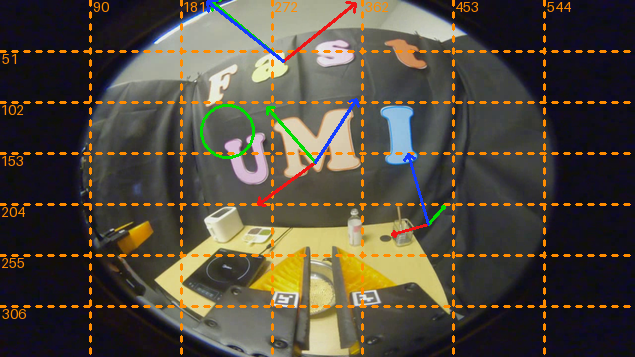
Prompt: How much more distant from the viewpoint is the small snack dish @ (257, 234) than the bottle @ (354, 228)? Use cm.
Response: 17.8cm

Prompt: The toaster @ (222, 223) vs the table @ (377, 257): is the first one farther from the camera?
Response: yes

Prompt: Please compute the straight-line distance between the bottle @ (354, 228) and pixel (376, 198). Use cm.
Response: 24.3cm

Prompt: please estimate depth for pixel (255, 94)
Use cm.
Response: 68.6cm

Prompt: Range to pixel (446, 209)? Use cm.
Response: 73.1cm

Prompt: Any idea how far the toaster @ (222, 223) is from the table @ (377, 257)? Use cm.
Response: 80.2cm

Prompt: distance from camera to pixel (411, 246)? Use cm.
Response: 55.4cm

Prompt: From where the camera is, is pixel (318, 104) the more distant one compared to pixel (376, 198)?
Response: no

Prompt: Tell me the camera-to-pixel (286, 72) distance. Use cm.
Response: 62.9cm

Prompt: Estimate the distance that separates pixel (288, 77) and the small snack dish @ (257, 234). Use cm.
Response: 98.2cm

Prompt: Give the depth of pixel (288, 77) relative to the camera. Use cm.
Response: 64.0cm

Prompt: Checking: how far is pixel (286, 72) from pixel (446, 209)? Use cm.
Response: 127.8cm

